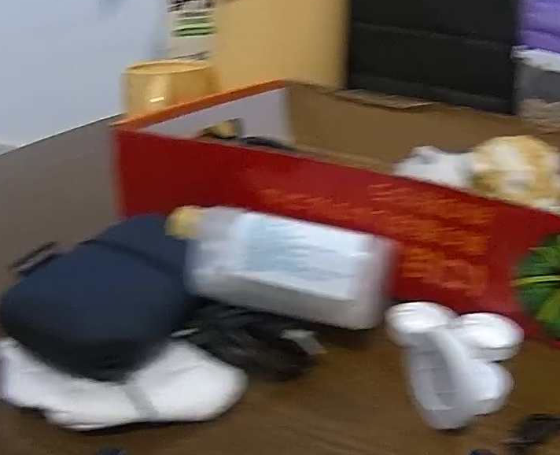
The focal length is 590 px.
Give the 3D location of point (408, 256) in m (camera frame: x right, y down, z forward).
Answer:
(0.066, 0.014, 0.295)

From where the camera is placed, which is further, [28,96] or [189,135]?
[28,96]

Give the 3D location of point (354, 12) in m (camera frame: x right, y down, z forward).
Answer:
(0.085, -0.259, 0.662)

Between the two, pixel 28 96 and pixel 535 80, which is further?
pixel 28 96

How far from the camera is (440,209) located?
277 mm

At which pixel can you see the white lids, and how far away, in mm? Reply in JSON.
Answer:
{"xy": [455, 356], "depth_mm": 200}

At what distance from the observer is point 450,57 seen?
616 millimetres

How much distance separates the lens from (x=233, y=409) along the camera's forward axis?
0.23 metres

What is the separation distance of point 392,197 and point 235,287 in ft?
0.30

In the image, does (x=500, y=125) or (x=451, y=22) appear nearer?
(x=500, y=125)

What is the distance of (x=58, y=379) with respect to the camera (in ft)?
0.70

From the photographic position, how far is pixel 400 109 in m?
0.50

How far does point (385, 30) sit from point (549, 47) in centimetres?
19.1

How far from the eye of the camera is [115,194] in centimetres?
45.9

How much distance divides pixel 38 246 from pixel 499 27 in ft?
1.64

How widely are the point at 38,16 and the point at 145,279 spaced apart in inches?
40.17

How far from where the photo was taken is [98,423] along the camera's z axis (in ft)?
0.66

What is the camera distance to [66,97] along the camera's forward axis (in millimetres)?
1092
